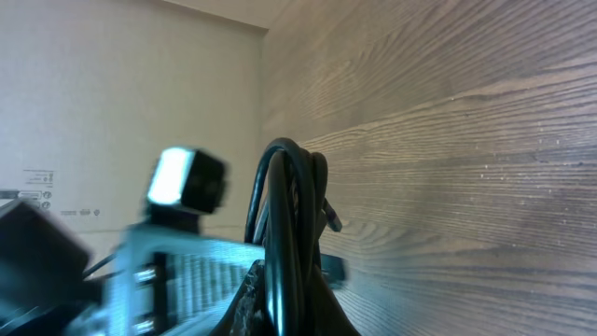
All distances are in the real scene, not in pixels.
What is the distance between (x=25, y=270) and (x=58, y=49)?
2.616 ft

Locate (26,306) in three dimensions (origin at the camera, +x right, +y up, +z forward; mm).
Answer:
(-156, -81, 174)

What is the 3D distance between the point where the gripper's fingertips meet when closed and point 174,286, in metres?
0.07

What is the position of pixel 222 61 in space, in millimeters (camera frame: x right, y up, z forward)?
(-225, 323, 926)

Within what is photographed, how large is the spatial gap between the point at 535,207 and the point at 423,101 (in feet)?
0.58

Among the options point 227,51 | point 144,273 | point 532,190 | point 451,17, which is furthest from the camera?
point 227,51

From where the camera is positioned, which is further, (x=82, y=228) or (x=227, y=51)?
(x=227, y=51)

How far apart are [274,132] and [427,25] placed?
532 mm

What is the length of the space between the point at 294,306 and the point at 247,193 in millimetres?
880

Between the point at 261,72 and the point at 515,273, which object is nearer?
the point at 515,273

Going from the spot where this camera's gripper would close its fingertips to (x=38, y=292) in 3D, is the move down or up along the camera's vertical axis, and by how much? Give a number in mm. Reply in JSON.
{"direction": "down", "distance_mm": 39}

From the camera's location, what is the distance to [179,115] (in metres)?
0.86

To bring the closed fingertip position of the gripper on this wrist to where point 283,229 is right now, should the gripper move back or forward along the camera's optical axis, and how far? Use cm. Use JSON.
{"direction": "back", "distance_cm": 1.8}

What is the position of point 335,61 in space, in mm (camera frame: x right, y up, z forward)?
(76, 202, 581)

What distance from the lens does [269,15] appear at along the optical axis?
2.797 ft

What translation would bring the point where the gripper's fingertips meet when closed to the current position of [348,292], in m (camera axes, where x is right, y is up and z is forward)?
(0.092, -0.185, 0.433)

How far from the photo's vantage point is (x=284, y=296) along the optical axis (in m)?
0.07

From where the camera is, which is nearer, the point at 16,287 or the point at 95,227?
the point at 16,287

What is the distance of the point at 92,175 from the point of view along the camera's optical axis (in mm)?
759

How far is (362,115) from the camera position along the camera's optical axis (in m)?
0.50

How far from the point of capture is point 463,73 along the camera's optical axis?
34.0 cm

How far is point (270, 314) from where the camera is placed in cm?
6.3

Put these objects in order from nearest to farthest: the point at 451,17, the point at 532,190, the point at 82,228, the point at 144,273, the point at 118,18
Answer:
the point at 144,273
the point at 532,190
the point at 451,17
the point at 82,228
the point at 118,18

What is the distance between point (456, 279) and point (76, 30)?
96.8cm

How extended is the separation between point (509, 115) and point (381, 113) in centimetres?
18.9

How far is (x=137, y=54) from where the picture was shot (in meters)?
0.82

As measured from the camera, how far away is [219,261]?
5.51 inches
